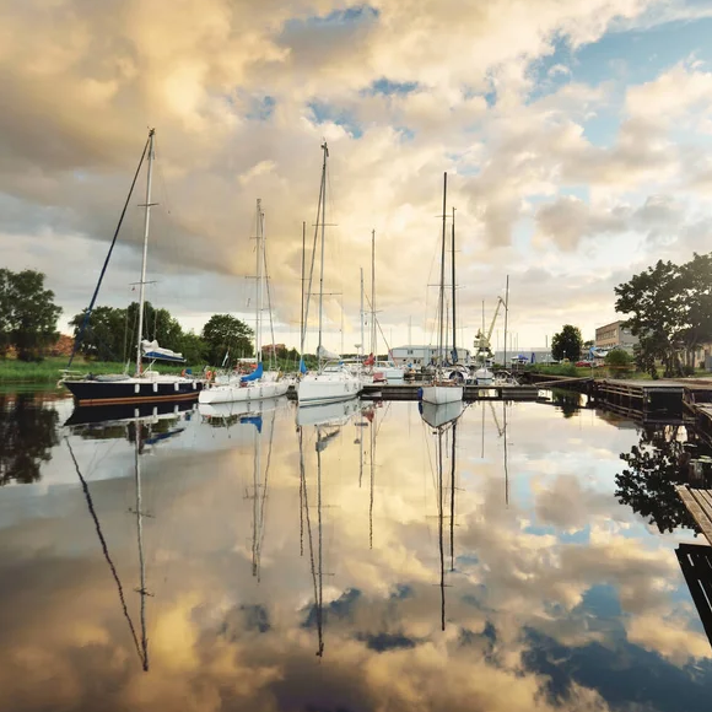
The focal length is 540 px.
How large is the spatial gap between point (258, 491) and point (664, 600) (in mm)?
10201

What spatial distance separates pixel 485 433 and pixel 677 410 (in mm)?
20472

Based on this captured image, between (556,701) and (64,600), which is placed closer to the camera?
(556,701)

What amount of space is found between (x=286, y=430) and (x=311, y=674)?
22769mm

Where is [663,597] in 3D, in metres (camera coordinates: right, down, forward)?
(4.88, 3.83, 8.59)

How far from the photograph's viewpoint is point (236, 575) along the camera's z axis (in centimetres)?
927

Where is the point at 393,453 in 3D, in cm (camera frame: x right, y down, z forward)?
(152, 400, 2202)

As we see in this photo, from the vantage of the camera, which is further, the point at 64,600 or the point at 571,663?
the point at 64,600

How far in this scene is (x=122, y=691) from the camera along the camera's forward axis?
596cm

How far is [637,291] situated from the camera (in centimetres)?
6111

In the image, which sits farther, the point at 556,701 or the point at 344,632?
the point at 344,632

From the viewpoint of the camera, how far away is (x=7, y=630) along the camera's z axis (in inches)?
286

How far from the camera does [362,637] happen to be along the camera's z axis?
23.5 ft

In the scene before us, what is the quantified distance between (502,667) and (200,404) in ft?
128

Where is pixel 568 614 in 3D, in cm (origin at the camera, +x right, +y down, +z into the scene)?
(312, 379, 793)

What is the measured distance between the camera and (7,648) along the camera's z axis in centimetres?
680

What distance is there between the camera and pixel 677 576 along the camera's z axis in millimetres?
9457

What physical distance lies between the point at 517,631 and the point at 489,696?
5.24 ft

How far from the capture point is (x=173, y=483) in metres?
16.0

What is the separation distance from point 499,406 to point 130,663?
40746mm

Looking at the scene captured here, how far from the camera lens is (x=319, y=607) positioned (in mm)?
8130

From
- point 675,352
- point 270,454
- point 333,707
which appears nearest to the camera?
point 333,707

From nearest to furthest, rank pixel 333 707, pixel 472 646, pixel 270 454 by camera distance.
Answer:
1. pixel 333 707
2. pixel 472 646
3. pixel 270 454
